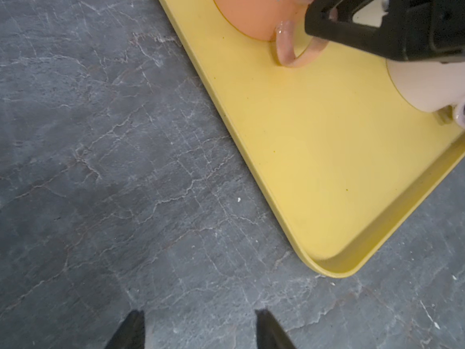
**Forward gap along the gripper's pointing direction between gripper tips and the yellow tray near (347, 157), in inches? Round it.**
approximately 6 in

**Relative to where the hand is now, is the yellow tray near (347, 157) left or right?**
right

